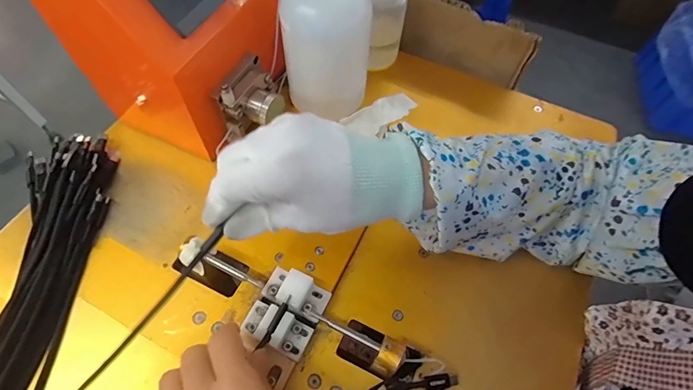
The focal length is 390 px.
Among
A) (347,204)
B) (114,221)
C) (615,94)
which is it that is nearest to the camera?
(347,204)

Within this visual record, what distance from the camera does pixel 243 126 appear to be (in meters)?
0.369

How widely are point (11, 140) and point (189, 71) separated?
1353 mm

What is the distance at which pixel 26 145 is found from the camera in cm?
128.9

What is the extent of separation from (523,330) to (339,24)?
11.71 inches

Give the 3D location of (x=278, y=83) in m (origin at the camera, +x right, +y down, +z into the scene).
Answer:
(-0.069, -0.114, 0.398)

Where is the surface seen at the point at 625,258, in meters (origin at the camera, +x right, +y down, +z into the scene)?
(0.195, 0.045, 0.273)

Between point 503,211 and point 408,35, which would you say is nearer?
point 503,211

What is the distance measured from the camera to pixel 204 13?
304 millimetres

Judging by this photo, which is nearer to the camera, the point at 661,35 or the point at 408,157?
the point at 408,157

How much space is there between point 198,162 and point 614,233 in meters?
0.350

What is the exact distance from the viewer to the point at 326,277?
318 mm

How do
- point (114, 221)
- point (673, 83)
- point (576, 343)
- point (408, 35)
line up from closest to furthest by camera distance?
1. point (576, 343)
2. point (114, 221)
3. point (408, 35)
4. point (673, 83)

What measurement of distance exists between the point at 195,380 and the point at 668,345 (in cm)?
27.1

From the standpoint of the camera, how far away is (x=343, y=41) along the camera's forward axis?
341 millimetres

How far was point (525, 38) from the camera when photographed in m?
0.412

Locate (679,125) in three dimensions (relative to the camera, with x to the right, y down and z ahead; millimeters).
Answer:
(1097, -230, 1285)

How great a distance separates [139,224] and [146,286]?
0.061 m

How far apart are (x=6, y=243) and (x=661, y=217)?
0.496m

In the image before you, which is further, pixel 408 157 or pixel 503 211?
pixel 503 211

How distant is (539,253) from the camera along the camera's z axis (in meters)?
0.328

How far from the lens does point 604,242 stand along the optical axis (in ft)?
0.912

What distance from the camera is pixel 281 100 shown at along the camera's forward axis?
0.366 metres
